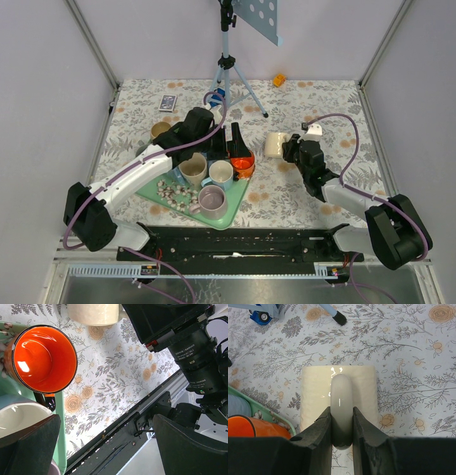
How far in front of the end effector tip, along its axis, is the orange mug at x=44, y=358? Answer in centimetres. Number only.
15
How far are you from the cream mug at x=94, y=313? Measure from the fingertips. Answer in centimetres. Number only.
18
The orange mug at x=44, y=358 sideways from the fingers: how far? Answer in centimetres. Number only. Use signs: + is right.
-11
